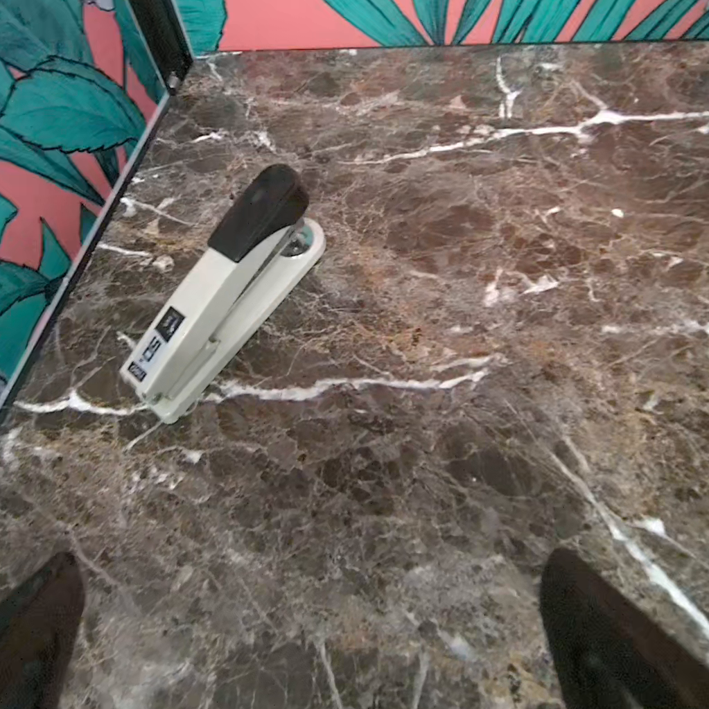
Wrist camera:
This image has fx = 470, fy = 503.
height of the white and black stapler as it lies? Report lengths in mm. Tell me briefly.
It stands 59 mm high.
